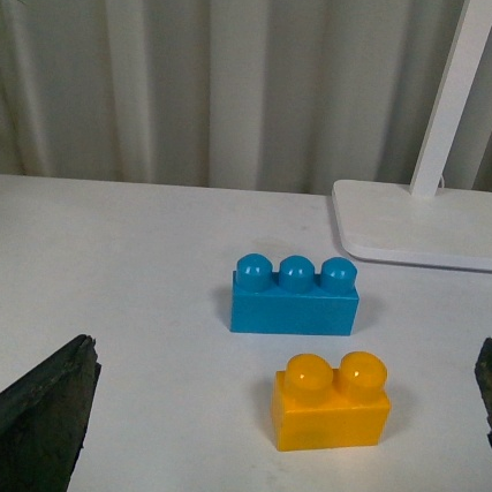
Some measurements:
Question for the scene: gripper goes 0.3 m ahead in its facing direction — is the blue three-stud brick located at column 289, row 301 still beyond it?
Nope.
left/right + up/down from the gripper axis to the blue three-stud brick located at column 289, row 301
The gripper should go 2.9 cm to the right and 13.2 cm down.
